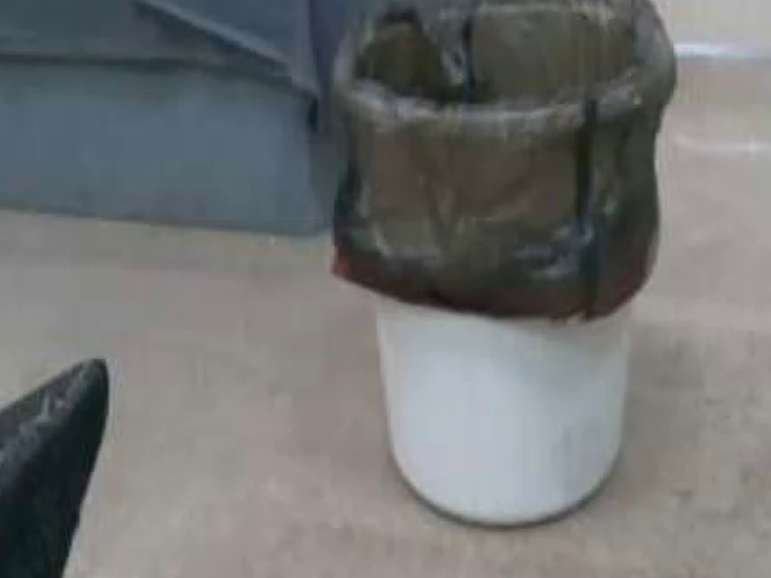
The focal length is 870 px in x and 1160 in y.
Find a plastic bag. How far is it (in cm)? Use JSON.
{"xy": [503, 115], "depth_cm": 53.5}
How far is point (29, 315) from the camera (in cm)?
103.5
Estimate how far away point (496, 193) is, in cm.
56.0
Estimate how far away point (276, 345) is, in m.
0.935
